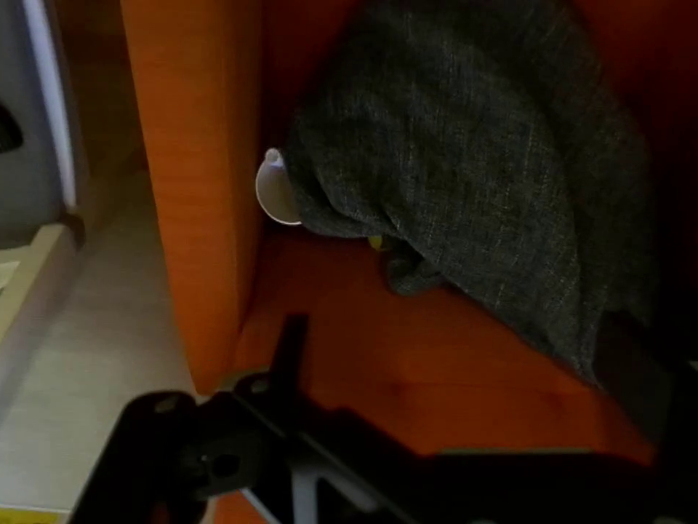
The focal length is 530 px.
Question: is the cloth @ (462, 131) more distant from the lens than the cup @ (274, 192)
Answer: Nope

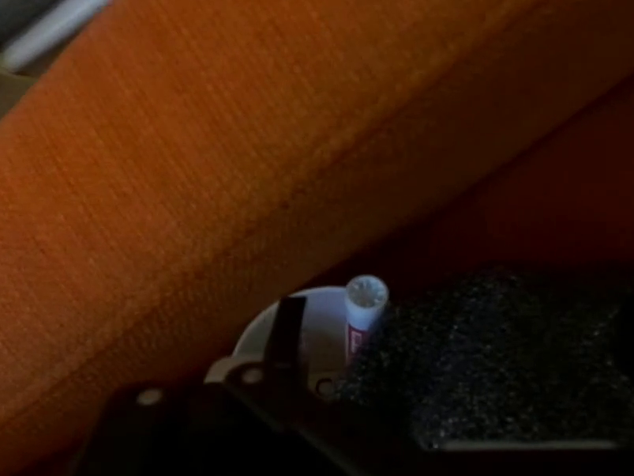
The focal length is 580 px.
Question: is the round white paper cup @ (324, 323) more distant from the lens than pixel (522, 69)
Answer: Yep

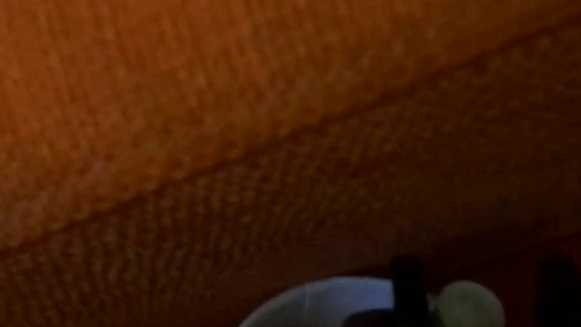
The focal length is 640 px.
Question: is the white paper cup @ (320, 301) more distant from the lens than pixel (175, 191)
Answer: Yep

